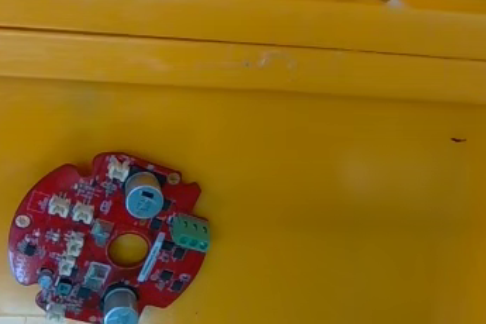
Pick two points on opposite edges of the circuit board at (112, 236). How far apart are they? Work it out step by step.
Physical size ≈ 8.6 cm
Edges: (10, 264), (191, 215)
Size in pixels = √((191 − 10)² + (264 − 215)²) = 188 px
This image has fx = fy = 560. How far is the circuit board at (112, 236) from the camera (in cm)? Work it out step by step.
Depth = focal length × physical size / size in pixels = 560 × 8.6 / 188 = 25.6 cm
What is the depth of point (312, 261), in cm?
28.2
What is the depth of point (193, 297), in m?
0.283
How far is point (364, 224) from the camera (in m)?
0.277
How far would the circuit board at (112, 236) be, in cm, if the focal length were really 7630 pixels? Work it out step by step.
Depth = focal length × physical size / size in pixels = 7630 × 8.6 / 188 = 349.0 cm
